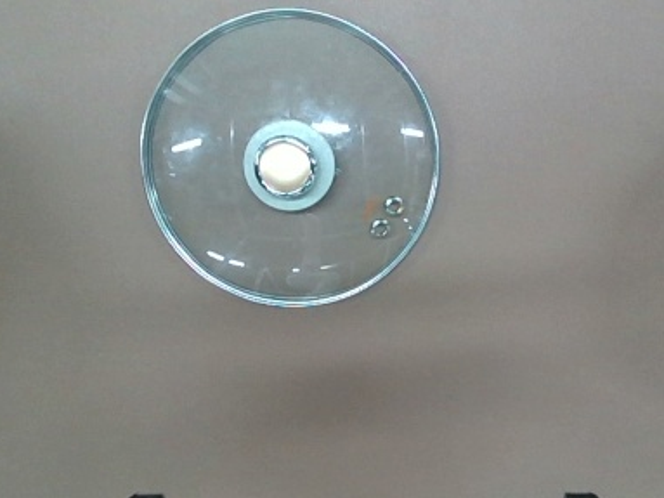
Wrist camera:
- the point at <89, 23> distance from viewpoint: 0.548 m
- the point at <266, 295> distance to camera: 0.575 m
- real distance the point at <266, 295> to the point at <562, 96>: 0.297 m
